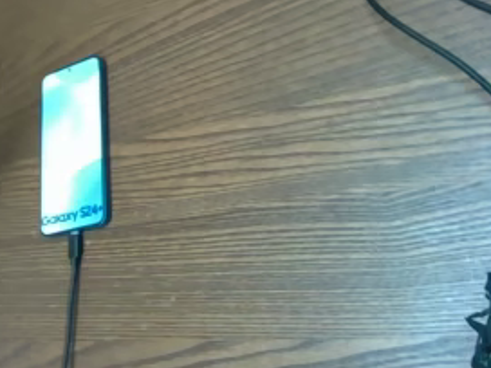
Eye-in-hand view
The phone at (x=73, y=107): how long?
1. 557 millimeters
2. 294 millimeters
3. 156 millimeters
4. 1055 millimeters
3

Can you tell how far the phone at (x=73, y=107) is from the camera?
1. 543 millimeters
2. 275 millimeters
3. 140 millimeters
1

